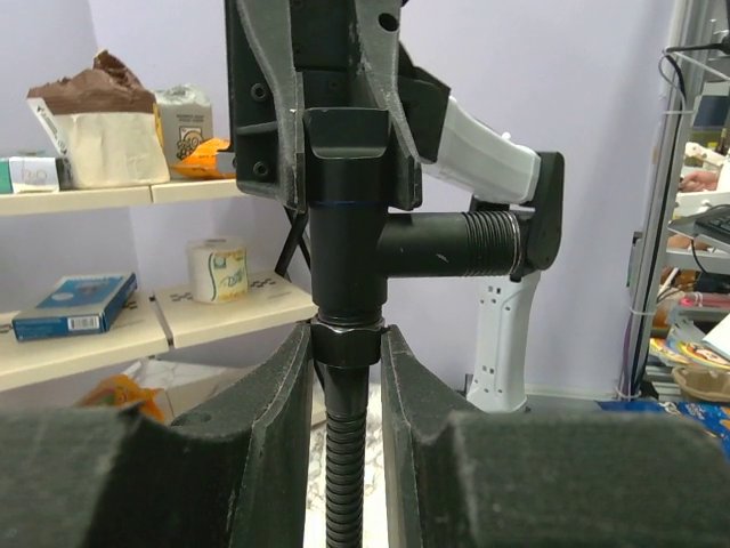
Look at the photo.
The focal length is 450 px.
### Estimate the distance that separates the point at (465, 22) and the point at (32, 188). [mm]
672 mm

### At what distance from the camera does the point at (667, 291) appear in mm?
1134 mm

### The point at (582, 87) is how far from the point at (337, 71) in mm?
685 mm

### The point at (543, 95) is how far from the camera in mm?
737 mm

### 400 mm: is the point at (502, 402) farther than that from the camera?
yes

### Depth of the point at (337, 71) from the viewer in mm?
184 mm

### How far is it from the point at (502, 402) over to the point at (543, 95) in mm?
511 mm

